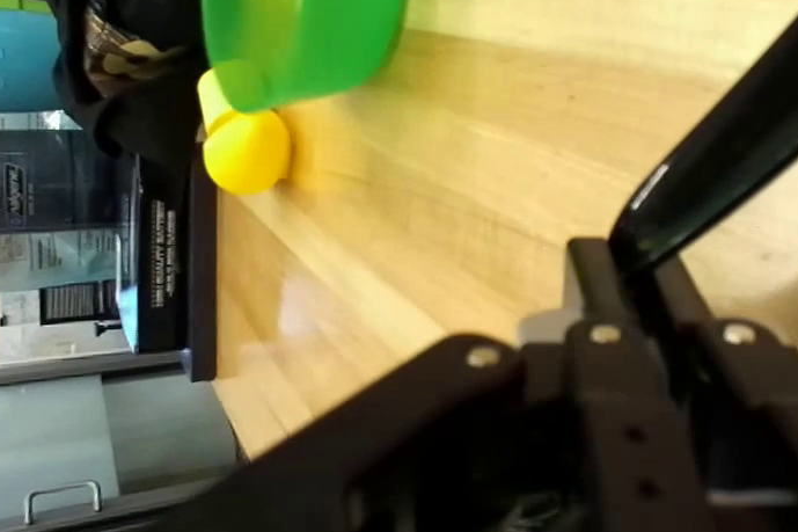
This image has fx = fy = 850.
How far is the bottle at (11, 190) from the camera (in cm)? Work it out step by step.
Actual size: about 8.4 cm
Edge pixels: (10, 130), (13, 232)
Size in the image = sqrt((13 - 10)^2 + (232 - 130)^2) = 102 px
Depth = focal length * actual size / size in the image = 850 * 8.4 / 102 = 70.0 cm
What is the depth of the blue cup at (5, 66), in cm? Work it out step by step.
Actual size: about 8.1 cm
Edge pixels: (5, 9), (5, 111)
Size in the image = 111 - 9 = 102 px
Depth = focal length * actual size / size in the image = 850 * 8.1 / 102 = 67.5 cm
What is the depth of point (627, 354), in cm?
12.1
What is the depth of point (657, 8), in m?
0.21
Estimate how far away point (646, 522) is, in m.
0.08
